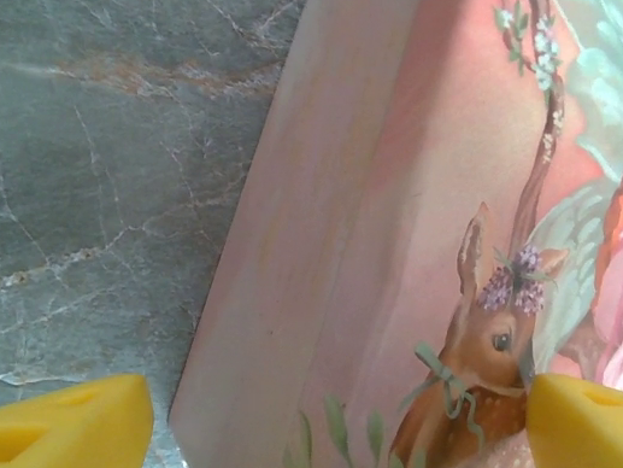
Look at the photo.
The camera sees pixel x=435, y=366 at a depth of 7 cm.
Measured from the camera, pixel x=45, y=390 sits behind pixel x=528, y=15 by 5 cm.
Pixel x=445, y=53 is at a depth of 7 cm.
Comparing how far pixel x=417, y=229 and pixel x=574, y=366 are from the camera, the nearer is pixel x=417, y=229.
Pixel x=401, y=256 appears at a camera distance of 7 cm.
